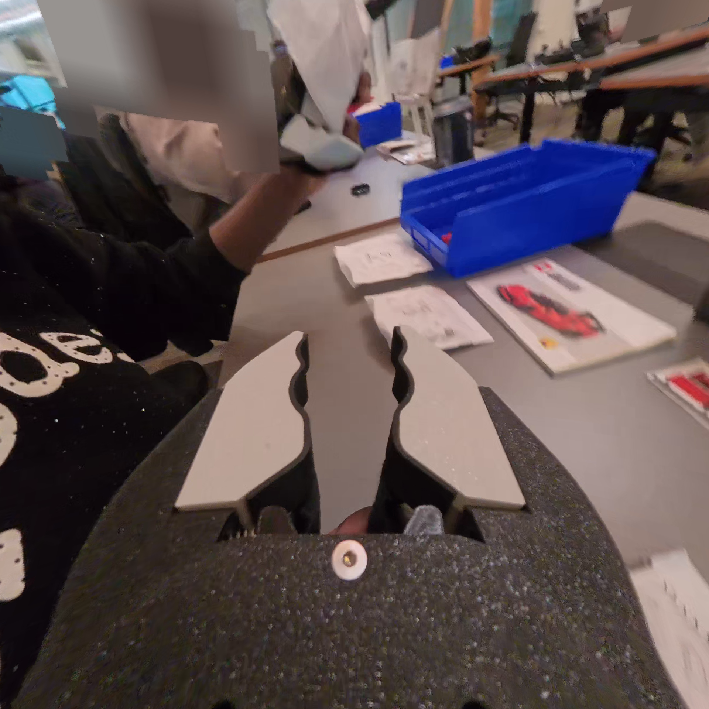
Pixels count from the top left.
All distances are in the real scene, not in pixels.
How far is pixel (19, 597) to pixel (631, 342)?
About 51.6 cm apart.

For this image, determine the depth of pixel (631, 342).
Roughly 30.6 cm from the viewpoint.

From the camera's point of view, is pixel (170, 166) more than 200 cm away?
Nope.

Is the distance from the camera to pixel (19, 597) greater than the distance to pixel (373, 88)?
Nope.

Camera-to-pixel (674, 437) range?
The depth is 23.8 cm.

